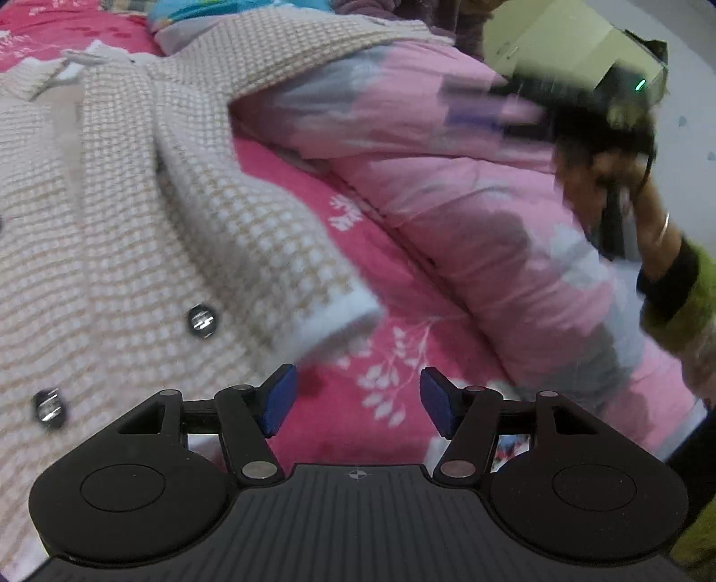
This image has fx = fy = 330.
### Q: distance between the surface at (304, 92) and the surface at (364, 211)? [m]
0.205m

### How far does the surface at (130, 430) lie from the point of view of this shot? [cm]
6.8cm

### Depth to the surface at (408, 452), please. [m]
0.286m

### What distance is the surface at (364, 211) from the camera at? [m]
0.504m

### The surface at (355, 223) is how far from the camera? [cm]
47.6cm

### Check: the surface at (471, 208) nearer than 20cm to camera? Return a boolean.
false

